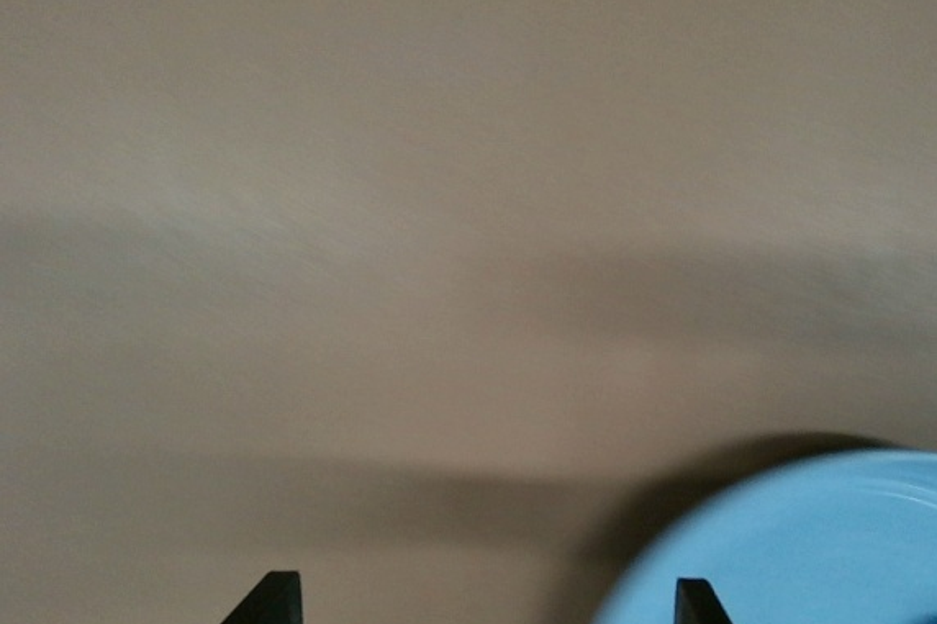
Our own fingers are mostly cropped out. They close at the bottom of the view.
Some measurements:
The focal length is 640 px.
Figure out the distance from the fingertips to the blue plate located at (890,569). 0.152 m
